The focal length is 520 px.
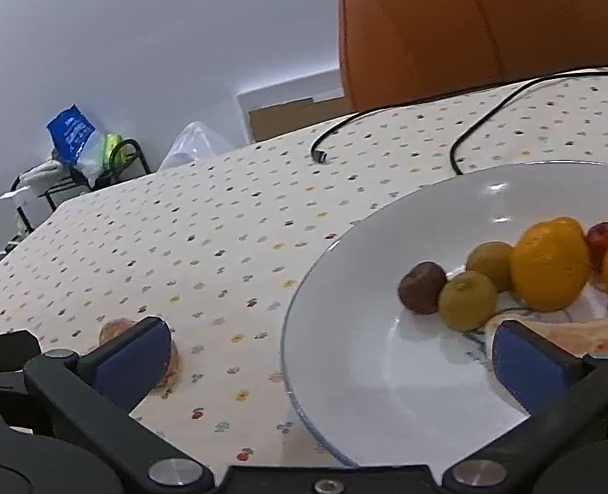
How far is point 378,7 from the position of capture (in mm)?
595

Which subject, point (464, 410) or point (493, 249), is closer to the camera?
point (464, 410)

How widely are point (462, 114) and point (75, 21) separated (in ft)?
6.001

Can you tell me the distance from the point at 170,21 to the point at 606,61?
1538 mm

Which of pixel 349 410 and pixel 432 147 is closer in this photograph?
pixel 349 410

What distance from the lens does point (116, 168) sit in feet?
6.196

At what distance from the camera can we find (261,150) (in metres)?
0.566

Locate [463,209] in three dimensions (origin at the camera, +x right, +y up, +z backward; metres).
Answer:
(0.088, 0.020, -0.278)

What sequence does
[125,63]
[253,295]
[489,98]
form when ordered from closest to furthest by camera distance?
[253,295] → [489,98] → [125,63]

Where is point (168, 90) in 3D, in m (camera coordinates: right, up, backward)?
(-0.517, 0.583, -1.854)

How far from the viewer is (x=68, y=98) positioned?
1953 millimetres

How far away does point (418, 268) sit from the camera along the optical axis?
0.251 metres

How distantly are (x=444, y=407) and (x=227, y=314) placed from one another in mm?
157

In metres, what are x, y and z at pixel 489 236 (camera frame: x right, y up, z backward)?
(0.101, 0.005, -0.271)

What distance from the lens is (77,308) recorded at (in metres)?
0.387

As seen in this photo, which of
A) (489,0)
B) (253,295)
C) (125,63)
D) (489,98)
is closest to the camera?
(253,295)

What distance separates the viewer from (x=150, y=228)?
0.475m

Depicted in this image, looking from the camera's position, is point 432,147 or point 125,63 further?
point 125,63

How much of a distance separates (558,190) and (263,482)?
0.254 meters

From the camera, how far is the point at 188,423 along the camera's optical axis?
0.247m

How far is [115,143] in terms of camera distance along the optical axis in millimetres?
1891

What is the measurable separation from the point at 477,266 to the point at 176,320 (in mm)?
193

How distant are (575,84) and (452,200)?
0.286 metres
